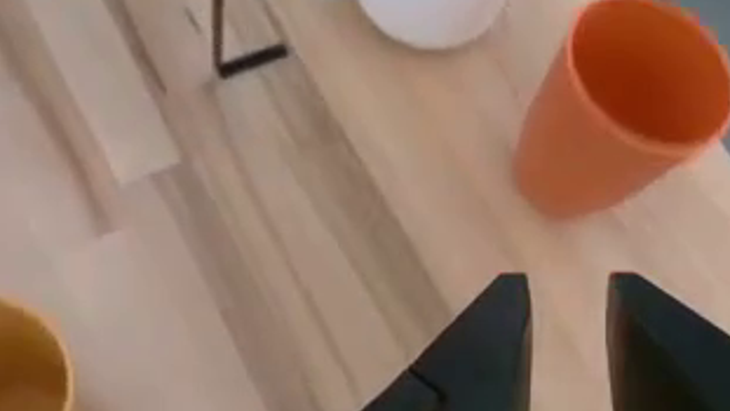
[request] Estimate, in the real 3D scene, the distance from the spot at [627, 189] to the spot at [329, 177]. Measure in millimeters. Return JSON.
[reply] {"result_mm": 257}
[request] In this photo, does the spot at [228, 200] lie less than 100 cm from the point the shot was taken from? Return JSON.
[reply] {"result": true}
